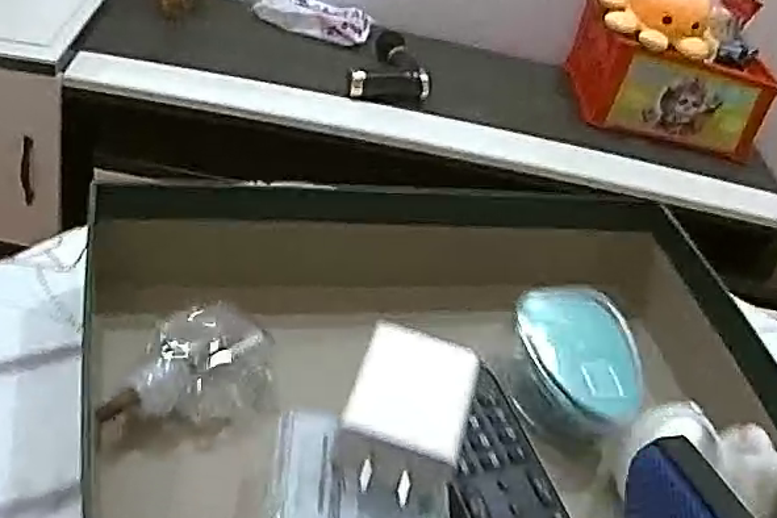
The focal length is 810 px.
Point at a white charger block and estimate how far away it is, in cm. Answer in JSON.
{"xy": [408, 409], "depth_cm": 25.3}
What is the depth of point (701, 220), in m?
1.156
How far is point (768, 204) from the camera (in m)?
1.152
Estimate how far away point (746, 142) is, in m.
1.227
